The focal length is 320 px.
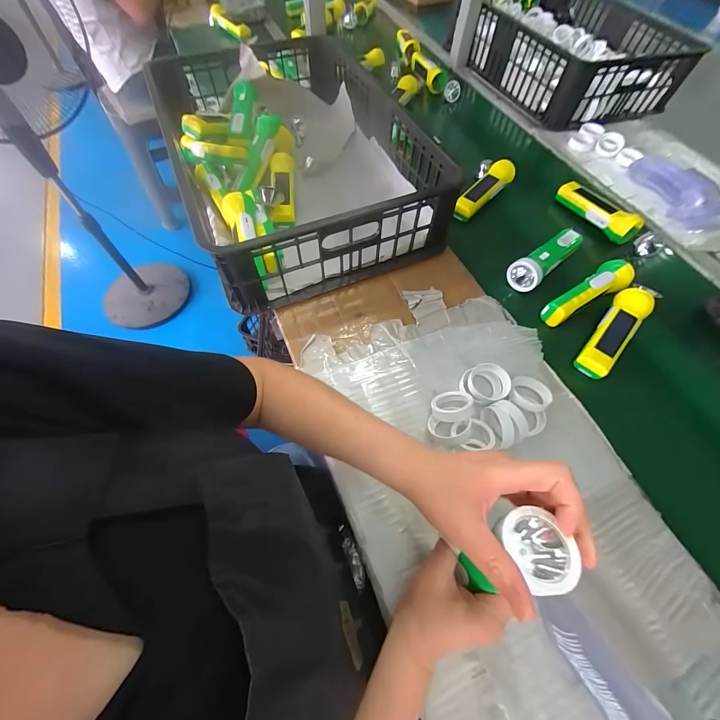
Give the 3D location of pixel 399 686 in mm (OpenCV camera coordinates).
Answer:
(33, 273, 270)

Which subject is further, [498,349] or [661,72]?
[661,72]

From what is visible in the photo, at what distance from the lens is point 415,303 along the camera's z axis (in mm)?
528

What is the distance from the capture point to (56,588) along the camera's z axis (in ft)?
0.462

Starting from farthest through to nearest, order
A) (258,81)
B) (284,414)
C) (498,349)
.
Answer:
(258,81) > (498,349) > (284,414)

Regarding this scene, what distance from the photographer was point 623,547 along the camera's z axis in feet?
1.198

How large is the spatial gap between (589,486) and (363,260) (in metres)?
0.442

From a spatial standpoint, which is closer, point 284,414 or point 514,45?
point 284,414

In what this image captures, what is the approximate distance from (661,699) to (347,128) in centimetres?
101.1

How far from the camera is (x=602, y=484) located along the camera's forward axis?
0.398 m

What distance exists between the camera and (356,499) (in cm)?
38.3

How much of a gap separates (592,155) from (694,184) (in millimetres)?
208

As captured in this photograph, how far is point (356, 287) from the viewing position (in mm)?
540

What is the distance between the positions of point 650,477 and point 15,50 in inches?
59.69

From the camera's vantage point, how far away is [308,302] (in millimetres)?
525

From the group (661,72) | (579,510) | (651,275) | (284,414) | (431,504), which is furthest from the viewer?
(661,72)

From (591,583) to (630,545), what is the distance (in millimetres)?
68

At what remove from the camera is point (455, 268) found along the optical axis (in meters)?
0.564

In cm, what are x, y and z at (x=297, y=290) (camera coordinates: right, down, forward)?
(-10.0, -11.2, 52.1)

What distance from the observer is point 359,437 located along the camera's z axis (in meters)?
0.298

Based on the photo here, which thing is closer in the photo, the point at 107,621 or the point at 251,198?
the point at 107,621

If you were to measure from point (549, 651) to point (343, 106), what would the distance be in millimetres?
1042

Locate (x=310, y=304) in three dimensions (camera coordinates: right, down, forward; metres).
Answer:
(-0.080, -0.090, 0.525)
